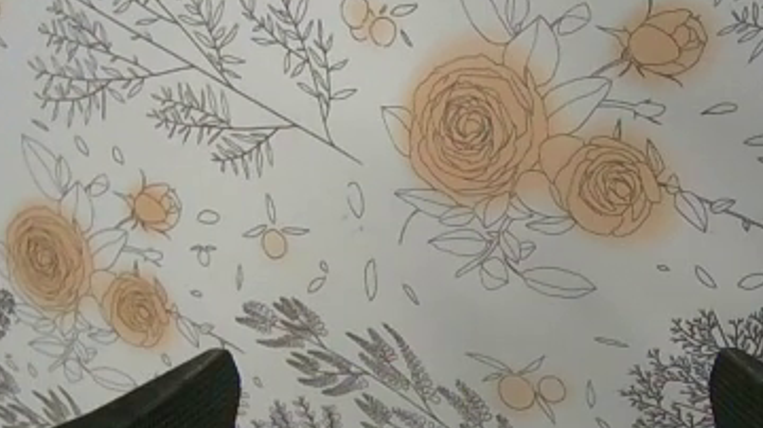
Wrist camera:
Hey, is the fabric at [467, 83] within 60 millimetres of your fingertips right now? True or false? false
